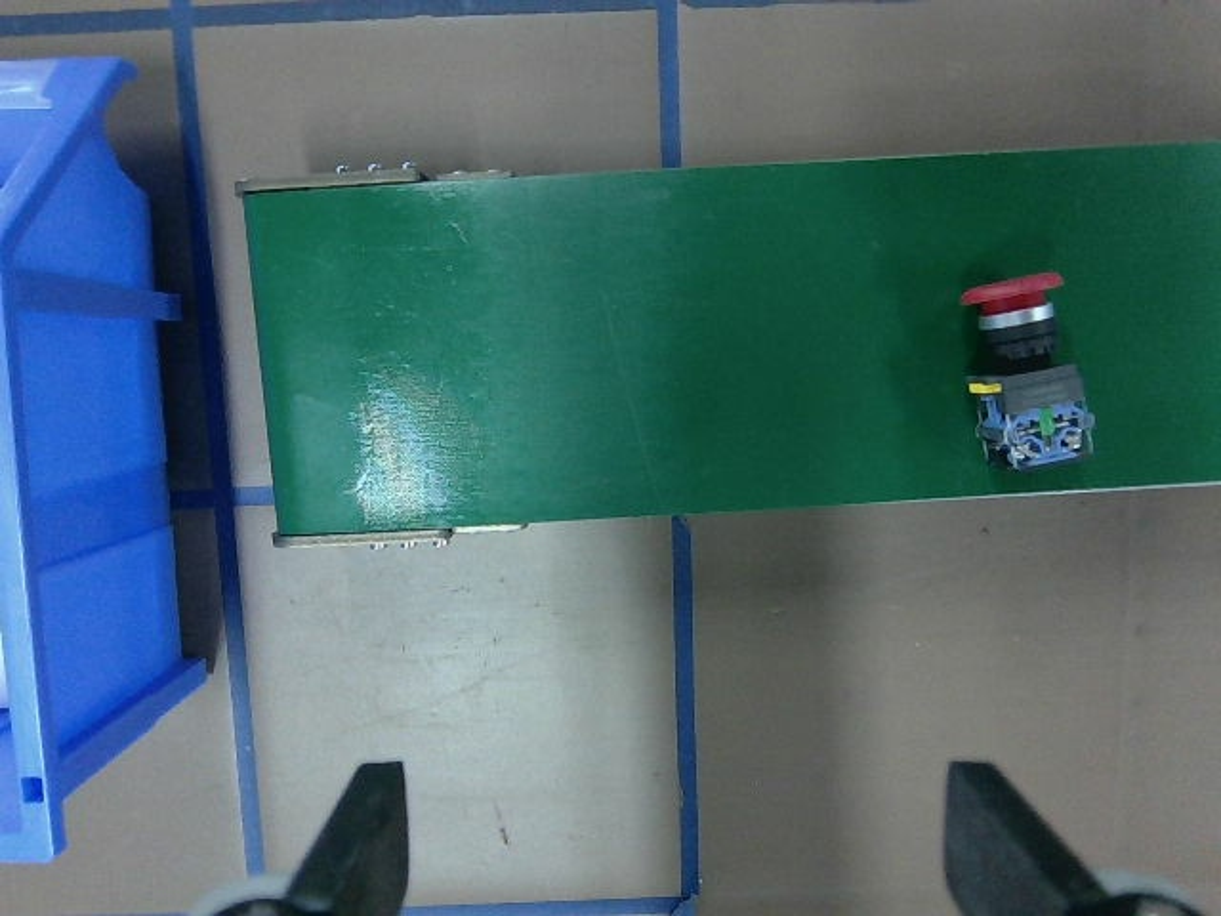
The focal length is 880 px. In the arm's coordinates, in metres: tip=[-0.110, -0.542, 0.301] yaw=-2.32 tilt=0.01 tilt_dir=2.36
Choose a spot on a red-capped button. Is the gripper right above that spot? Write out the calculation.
Red-capped button: at (1021, 373)
Going straight down, the gripper lands at: (639, 503)
Offset right in the image ≈ 0.159 m
Offset up in the image ≈ 0.069 m
Image right, in the arm's axes = (cos(yaw), sin(yaw)) = (cos(-2.32), sin(-2.32)) = (-0.681, -0.732)
Image up, in the arm's axes = (-sin(yaw), cos(yaw)) = (0.732, -0.681)
Move = offset right × image right + offset up × image up = 0.159 × (-0.681, -0.732) + 0.069 × (0.732, -0.681) = (-0.058, -0.163) m
Goal = tip + move = (-0.110, -0.542) + (-0.058, -0.163) = (-0.168, -0.705) m
Distance to move = √((-0.058)² + (-0.163)²) = 0.173 m
Lined up (within 0.02 m)? 0.173 ≥ 0.02, so no
